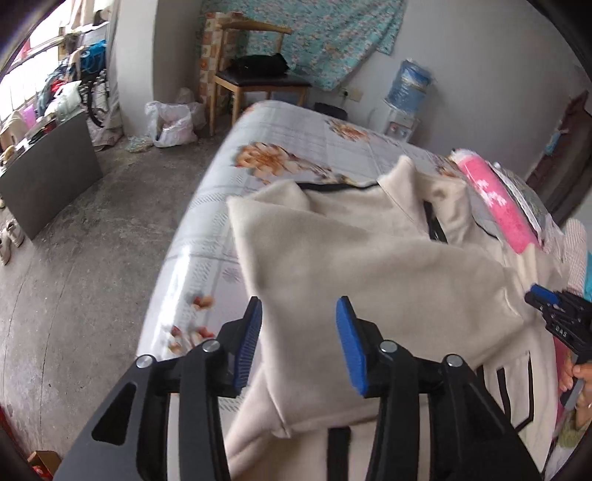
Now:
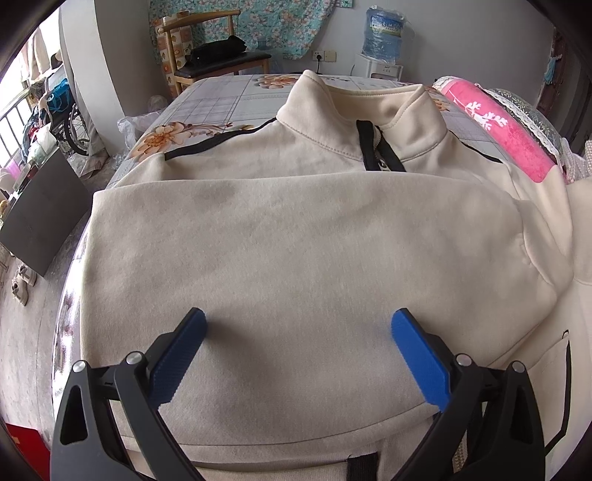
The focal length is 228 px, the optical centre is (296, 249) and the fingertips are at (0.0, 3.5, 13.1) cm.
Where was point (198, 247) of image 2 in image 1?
[353, 272]
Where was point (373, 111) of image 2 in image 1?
[427, 190]
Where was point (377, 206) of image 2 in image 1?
[439, 263]
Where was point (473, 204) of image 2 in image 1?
[481, 269]
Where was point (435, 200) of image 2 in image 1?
[464, 264]
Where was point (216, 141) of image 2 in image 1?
[335, 187]
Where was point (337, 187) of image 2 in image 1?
[423, 248]
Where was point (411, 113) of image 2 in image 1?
[455, 202]
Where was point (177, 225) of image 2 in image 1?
[336, 253]
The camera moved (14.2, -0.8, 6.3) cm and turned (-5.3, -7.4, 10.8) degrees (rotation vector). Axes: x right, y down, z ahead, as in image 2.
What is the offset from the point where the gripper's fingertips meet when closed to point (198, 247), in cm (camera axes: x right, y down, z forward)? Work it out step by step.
In image 1: (353, 272)
Lens distortion: small
Without the rotation = (353, 272) rotated by (5.3, 7.4, -10.8) degrees = (387, 237)
Disparity in x = 387 - 198 = 189 px
Pixels from centre = 387 - 296 = 91 px
Depth = (focal length * move right - pixels from centre * move ahead) / disparity = (228 * 14.2 - 91 * 6.3) / 189 = (3237.6 - 573.3) / 189 = 2664.3 / 189 = 14.1 cm
Right of the camera: about -6.5 cm
Down from the camera: about -0.2 cm
From the fingertips = (right, down, depth) - fingertips = (-6.5, -0.2, 14.1) - (0.0, 3.5, 13.1) = (-6.5, -3.7, 1.0) cm
Between the fingers? no
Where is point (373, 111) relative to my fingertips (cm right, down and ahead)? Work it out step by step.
In image 1: (427, 190)
Lens distortion: too large to triangulate
Depth by eye: about 21.8 cm
Right of the camera: about 9.0 cm
Down from the camera: about -16.1 cm
From the fingertips = (right, down, depth) - fingertips = (9.0, -16.1, 21.8) - (0.0, 3.5, 13.1) = (9.0, -19.6, 8.7) cm
Between the fingers? no
